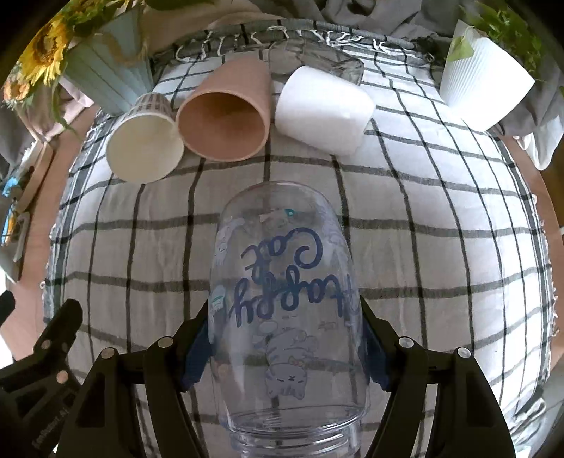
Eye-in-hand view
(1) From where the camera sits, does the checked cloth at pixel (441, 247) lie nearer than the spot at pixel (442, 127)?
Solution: Yes.
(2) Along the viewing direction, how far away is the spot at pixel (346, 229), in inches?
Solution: 6.2 in.
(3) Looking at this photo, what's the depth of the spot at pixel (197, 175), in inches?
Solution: 6.9 in.
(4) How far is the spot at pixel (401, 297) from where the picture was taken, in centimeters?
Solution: 14.0 cm.
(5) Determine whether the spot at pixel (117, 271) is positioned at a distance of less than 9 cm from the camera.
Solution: No.
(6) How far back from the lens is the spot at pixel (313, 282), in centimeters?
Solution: 7.1 cm.
